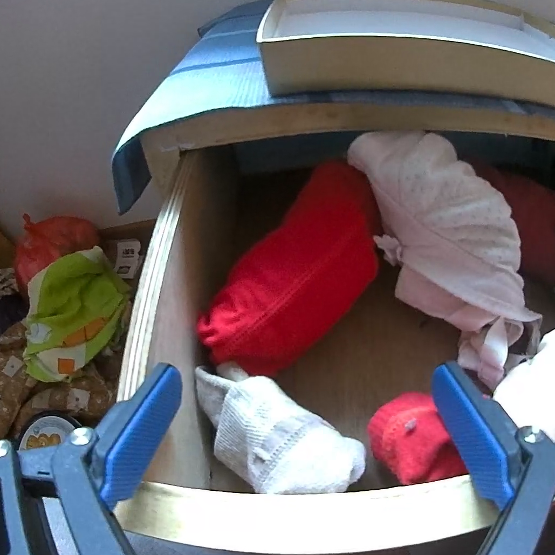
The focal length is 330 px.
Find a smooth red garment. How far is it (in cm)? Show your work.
Pixel: (294, 283)
Edges: (258, 242), (343, 314)
Apparent size = √((343 - 258)² + (314 - 242)²) = 111 px
Physical size ≈ 5.5 cm
Depth = focal length × physical size / apparent size = 330 × 5.5 / 111 = 16.4 cm
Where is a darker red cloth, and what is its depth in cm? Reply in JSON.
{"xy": [537, 208], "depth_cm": 16.4}
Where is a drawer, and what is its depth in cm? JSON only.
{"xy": [384, 349], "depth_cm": 16.5}
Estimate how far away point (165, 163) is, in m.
0.165
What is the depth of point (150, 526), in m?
0.066
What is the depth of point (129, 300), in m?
0.648
